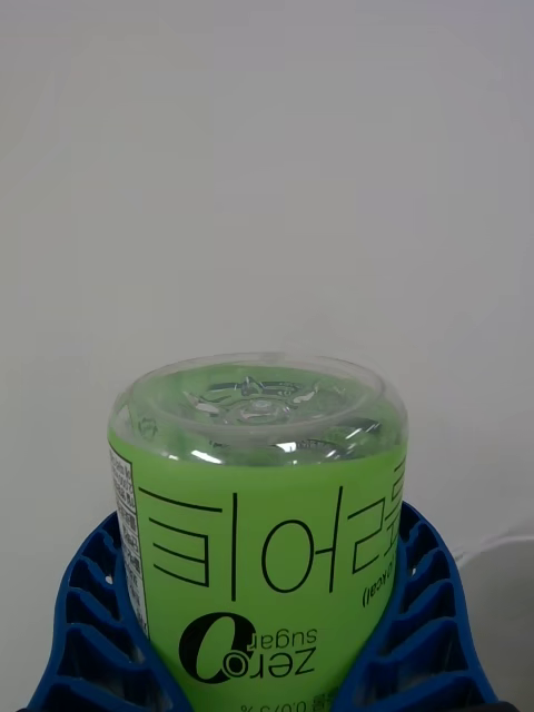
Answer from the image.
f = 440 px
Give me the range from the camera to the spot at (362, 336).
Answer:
11.3 in
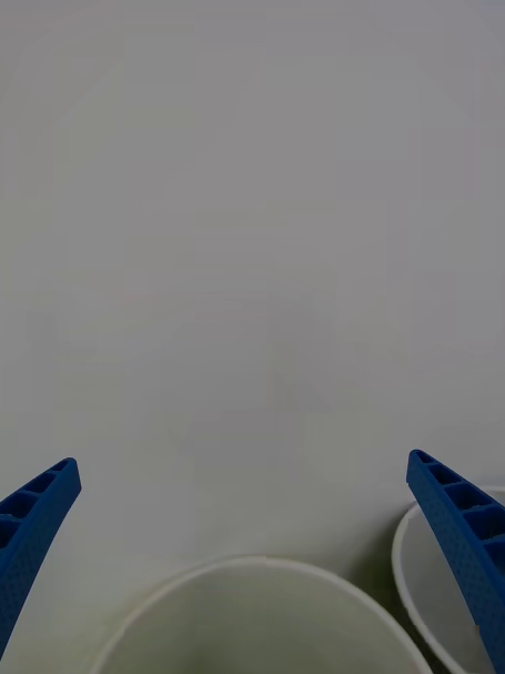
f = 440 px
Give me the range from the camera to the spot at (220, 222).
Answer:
10.2 in
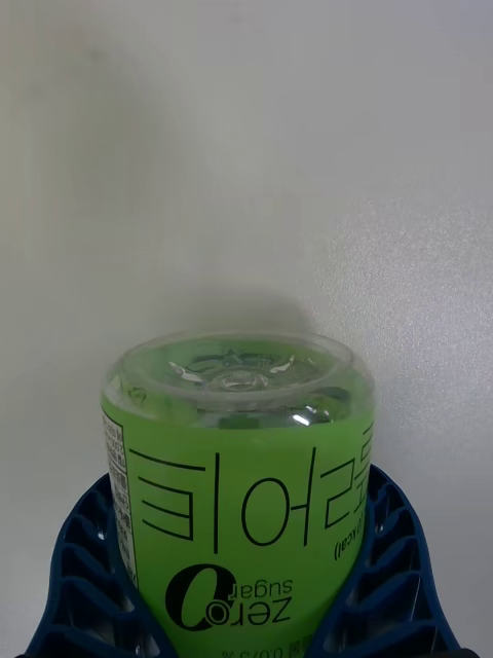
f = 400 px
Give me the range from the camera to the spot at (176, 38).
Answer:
5.0 in
